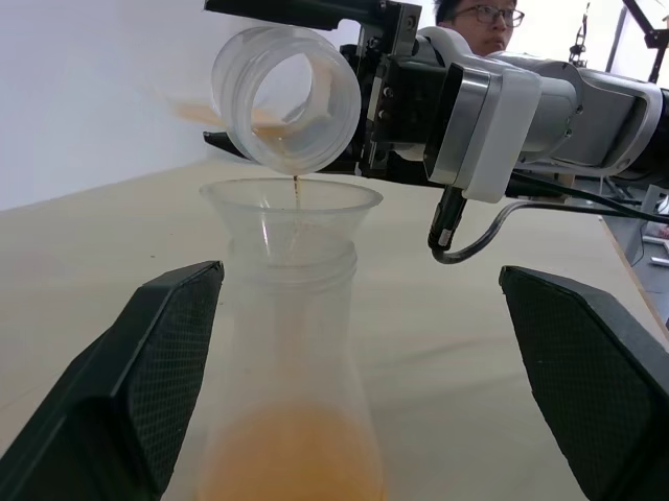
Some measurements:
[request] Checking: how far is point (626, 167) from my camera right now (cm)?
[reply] 24.1 cm
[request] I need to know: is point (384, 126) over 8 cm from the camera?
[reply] yes
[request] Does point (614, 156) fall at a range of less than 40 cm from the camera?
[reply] yes
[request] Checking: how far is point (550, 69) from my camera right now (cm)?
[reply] 20.6 cm
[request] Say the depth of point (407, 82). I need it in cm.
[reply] 15.7 cm
